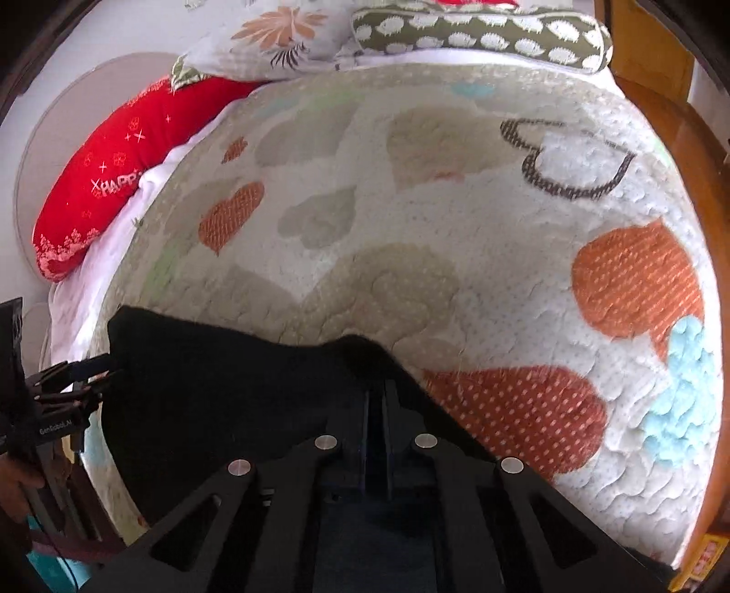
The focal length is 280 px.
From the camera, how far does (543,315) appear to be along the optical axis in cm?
12.1

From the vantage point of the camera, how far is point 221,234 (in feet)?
0.785

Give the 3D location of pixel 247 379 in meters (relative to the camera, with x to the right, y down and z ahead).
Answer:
(-0.071, 0.037, 0.144)

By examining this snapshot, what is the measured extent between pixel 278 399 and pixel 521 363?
0.404 feet

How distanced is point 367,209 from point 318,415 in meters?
0.139

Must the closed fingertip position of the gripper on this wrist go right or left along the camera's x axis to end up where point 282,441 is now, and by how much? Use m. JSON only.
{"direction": "left", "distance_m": 0.047}

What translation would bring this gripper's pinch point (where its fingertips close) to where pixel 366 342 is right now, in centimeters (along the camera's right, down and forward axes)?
(-0.4, -2.2, 1.6)

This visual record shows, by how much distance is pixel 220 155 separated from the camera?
0.311 metres

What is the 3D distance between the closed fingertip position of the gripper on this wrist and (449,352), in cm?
4.0

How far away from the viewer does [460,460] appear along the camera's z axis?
0.223 ft

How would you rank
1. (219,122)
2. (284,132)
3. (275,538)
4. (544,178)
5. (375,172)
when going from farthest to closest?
(219,122), (284,132), (375,172), (544,178), (275,538)

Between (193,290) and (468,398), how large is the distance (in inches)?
9.50

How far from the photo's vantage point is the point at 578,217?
0.434 ft

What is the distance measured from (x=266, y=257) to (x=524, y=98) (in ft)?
0.977

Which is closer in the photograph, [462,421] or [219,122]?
[462,421]

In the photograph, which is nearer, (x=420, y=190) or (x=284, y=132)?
(x=420, y=190)

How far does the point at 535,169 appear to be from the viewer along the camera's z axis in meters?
0.155

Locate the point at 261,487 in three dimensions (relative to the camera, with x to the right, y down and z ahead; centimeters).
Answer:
(-3.0, 4.7, 6.0)

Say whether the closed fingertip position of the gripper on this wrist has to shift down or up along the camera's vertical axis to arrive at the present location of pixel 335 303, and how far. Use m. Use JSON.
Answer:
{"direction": "up", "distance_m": 0.042}

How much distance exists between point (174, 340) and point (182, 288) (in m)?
0.083

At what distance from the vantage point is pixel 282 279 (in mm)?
188

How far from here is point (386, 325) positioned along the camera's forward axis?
0.149 m

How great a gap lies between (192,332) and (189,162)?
14.75 inches

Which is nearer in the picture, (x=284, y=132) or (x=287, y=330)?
(x=287, y=330)

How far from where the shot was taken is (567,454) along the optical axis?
0.319ft

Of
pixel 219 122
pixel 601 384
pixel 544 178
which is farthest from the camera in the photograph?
pixel 219 122

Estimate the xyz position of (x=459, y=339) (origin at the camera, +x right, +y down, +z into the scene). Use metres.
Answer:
(0.043, 0.013, 0.133)
